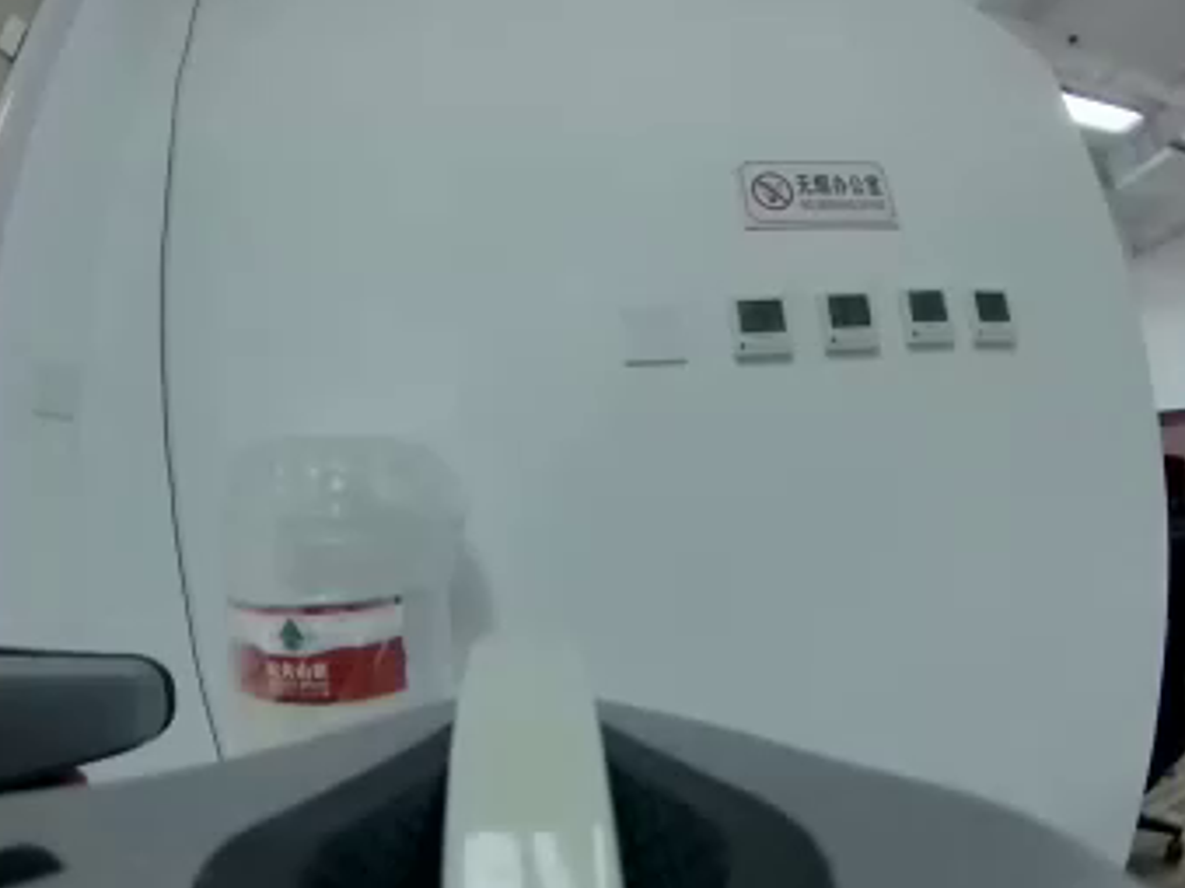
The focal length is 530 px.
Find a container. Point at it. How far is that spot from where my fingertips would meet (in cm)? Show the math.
Where the fingertips would meet: at (486, 686), depth ≈ 10.7 cm
Container: at (347, 526), depth ≈ 48.6 cm
Ahead = object depth - fingertip depth = 48.6 - 10.7 = 37.9 cm
Right of the fingertips ≈ -15.6 cm
Down from the fingertips ≈ 3.1 cm
Straight-line distance = √(ahead² + right² + down²) = √(37.9² + (-15.6)² + 3.1²) = 41.1 cm
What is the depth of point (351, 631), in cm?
47.4
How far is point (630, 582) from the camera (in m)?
0.676
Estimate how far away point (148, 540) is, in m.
0.768
